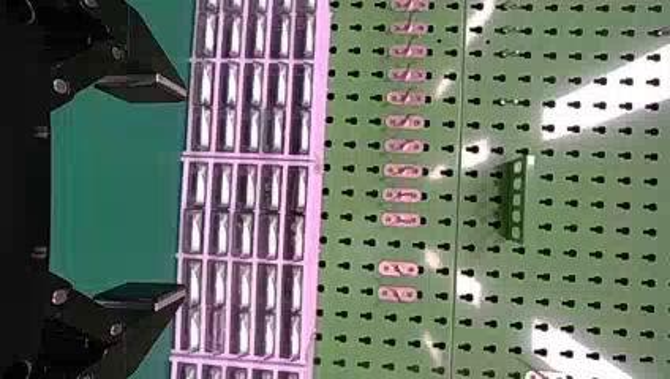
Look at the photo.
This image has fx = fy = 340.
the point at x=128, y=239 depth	46.3 cm.
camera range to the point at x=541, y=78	68.6 cm.
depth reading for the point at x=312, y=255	61.4 cm.
